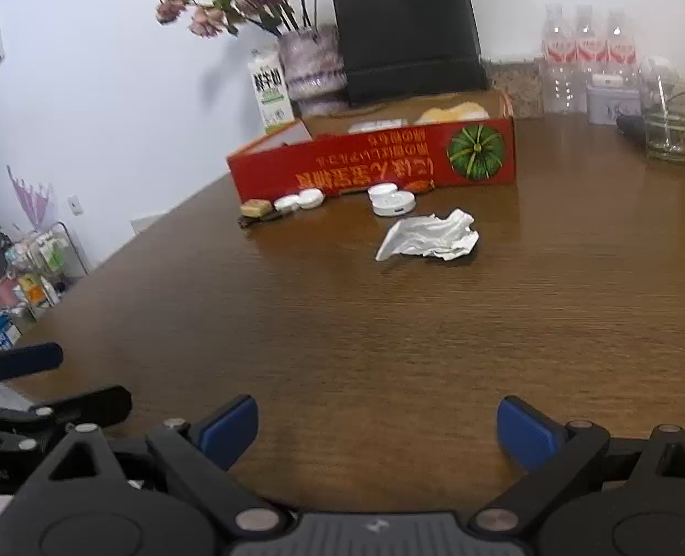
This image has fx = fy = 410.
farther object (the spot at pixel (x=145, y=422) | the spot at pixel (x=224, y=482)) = The spot at pixel (x=145, y=422).
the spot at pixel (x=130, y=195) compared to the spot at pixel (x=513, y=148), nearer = The spot at pixel (x=513, y=148).
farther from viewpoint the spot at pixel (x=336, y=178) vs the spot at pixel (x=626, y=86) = The spot at pixel (x=626, y=86).
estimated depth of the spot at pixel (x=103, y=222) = 1.47 metres.
